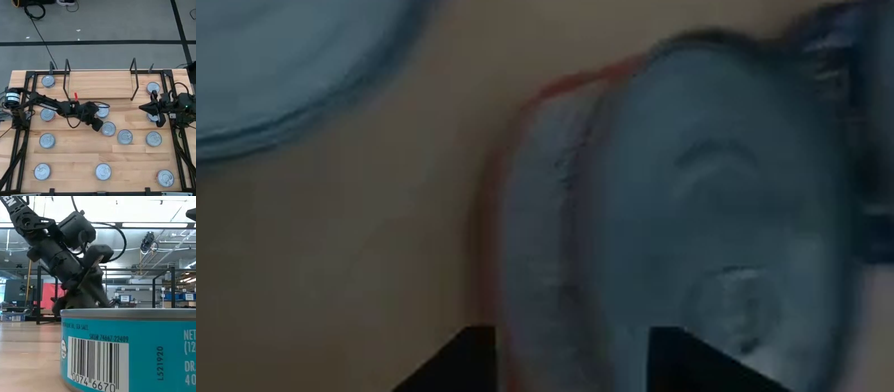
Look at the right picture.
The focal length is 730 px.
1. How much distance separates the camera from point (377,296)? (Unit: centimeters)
12.8 centimeters
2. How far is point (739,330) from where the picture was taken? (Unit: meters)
0.141 meters
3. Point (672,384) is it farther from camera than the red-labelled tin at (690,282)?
No
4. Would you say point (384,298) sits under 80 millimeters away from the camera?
No
